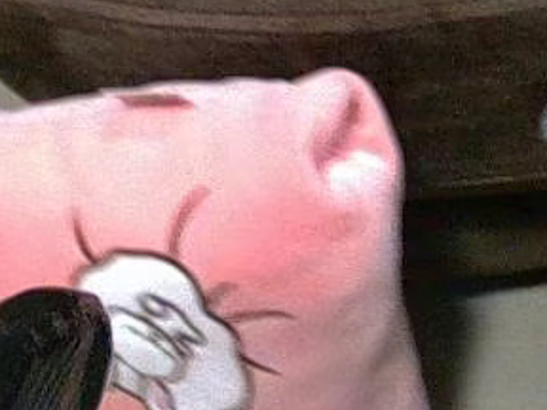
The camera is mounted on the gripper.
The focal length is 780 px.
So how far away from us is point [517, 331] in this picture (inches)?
21.6 inches from the camera.

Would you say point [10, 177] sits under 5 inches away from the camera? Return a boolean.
false

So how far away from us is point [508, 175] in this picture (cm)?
About 32.8 centimetres.

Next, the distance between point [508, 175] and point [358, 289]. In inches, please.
Approximately 3.9 inches.

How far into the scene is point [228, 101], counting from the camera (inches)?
Estimated at 10.5 inches.

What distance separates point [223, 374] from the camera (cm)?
28.3 centimetres, roughly.

